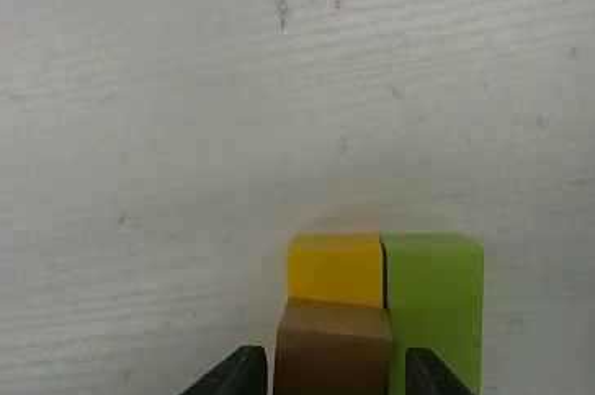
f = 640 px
If a divider were set up midway between the lime green block at (435, 270) and the yellow block at (332, 266), which compartment would the lime green block at (435, 270) end up in, from the camera's view: right or left? Return JSON.
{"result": "right"}
Because of the lime green block at (435, 270), which side of the frame is the safe lane, right or left? Return JSON.
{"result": "left"}
